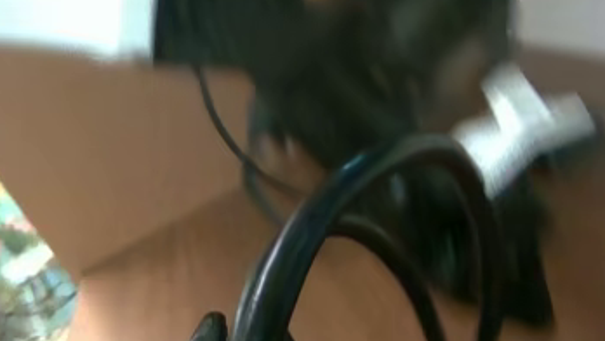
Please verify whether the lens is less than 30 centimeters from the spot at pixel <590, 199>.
Nope
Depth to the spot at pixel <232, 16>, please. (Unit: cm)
That's 23.7 centimeters.
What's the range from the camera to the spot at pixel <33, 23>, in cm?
Roughly 22.8 centimeters.
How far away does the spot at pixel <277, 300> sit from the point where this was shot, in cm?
About 8.2 centimeters from the camera.
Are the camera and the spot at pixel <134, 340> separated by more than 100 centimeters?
Nope
